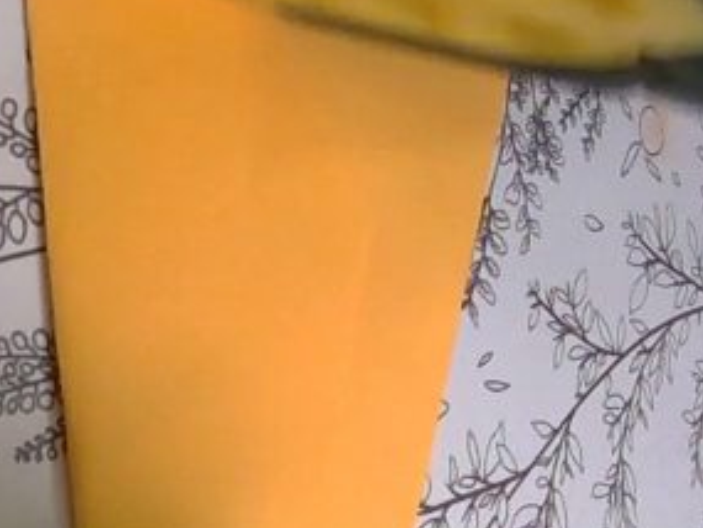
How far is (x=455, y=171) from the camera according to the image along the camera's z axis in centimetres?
12.6

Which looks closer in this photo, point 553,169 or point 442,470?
point 442,470

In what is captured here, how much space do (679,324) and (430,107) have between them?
82 millimetres

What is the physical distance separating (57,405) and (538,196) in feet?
0.28

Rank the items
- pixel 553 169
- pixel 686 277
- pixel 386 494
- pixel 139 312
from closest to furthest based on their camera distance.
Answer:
pixel 139 312 → pixel 386 494 → pixel 553 169 → pixel 686 277

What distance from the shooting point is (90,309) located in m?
0.09

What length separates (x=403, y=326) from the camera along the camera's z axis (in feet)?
0.39

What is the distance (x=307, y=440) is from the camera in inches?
4.01

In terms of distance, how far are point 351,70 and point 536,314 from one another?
53 millimetres

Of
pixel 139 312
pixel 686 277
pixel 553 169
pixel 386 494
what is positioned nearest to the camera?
pixel 139 312

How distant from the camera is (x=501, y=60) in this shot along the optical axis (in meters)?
0.10

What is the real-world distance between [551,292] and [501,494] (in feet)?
0.10

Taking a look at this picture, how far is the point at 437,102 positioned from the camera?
121mm

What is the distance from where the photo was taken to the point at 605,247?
0.528ft

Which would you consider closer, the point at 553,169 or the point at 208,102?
the point at 208,102

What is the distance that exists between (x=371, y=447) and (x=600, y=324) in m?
0.06

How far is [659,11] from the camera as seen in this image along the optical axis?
7.4 centimetres

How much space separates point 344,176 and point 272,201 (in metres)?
0.01

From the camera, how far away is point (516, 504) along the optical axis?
5.38 inches

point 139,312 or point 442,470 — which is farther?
point 442,470

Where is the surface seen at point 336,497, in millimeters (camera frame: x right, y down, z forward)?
(-2, 26, 105)

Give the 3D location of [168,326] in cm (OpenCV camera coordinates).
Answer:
(-1.7, 0.6, 9.0)

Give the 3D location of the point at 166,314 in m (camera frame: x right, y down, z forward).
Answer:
(-0.018, 0.005, 0.090)
